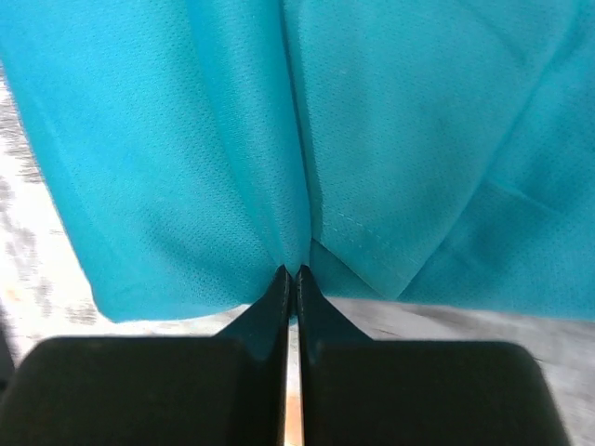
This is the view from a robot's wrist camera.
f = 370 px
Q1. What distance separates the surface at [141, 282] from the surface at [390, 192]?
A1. about 112 mm

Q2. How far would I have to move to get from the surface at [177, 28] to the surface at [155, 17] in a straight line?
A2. about 8 mm

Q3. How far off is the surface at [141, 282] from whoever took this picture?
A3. about 160 mm

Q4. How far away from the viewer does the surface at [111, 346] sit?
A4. about 34 mm

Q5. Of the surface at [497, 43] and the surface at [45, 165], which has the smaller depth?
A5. the surface at [497, 43]

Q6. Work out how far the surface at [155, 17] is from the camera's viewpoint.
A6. about 127 mm

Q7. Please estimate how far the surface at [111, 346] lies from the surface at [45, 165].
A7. about 160 mm

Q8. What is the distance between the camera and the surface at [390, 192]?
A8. about 130 mm

